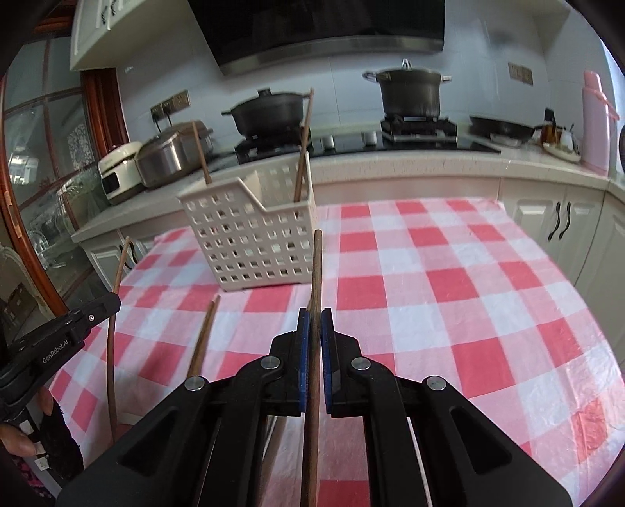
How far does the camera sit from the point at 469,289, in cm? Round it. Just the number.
24

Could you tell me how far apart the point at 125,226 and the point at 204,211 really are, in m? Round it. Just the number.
0.61

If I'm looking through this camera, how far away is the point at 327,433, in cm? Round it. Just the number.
15

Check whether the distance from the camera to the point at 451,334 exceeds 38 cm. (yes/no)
No

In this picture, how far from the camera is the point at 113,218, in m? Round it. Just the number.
0.58

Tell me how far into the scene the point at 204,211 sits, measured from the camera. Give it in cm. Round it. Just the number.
25

